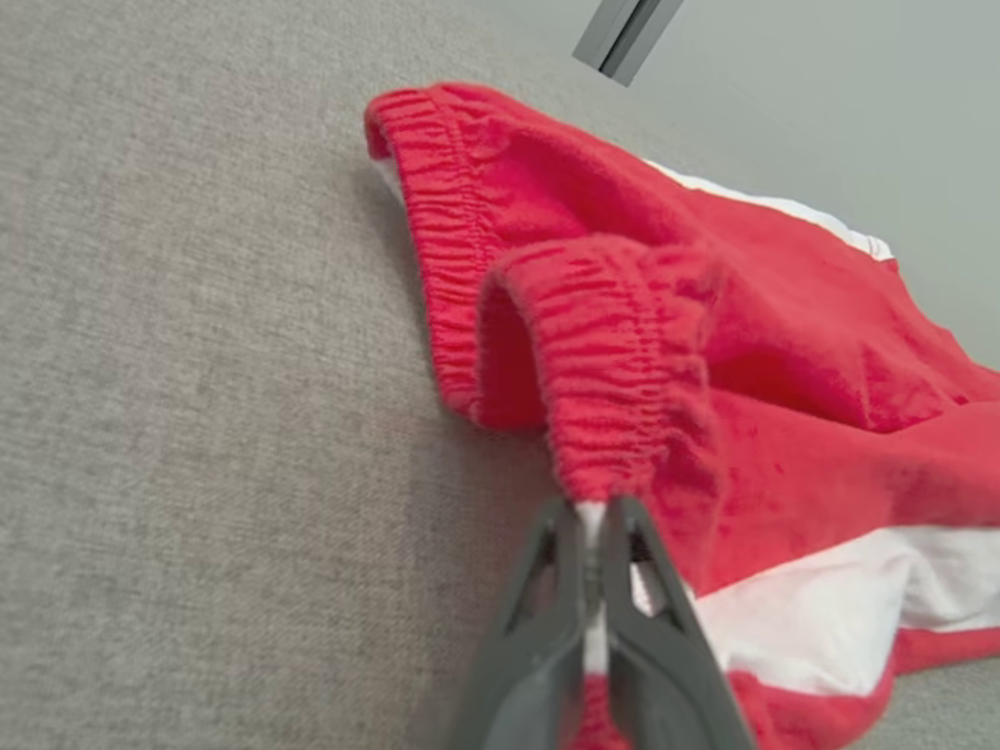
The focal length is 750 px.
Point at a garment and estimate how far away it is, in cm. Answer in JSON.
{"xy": [672, 319], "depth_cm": 12.0}
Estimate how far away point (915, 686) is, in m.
0.20
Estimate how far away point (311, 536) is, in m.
0.12
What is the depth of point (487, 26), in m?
0.31
